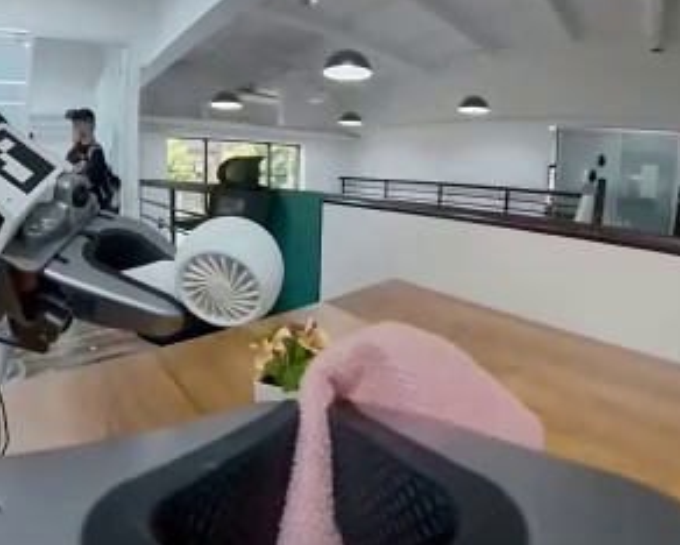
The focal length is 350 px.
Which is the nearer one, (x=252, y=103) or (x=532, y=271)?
(x=532, y=271)

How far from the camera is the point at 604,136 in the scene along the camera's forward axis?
4.542m

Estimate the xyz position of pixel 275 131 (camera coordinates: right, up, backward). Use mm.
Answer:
(-1035, 2273, -5336)

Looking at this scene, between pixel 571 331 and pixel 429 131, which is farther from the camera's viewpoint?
pixel 429 131

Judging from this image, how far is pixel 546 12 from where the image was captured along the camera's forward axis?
3.619 meters

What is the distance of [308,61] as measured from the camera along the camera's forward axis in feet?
16.902

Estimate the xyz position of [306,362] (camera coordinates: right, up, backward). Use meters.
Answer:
(-0.041, -0.111, -0.429)

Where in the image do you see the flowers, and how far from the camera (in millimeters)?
(287, 350), 428 millimeters

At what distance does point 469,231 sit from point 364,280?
418 mm

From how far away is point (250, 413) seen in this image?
9.9 cm

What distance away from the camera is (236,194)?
5.415ft

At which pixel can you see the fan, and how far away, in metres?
(224, 271), 0.211 metres

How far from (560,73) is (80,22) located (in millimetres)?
6248

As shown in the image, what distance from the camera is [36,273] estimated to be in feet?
0.589

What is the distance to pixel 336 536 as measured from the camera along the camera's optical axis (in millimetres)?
102

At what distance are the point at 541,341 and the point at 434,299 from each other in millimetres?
305

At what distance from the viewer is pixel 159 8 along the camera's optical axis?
241.9 centimetres

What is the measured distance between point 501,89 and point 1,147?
21.077 ft

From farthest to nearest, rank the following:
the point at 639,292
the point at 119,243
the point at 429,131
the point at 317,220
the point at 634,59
the point at 429,131
the point at 634,59
the point at 317,220
the point at 639,292
the point at 119,243
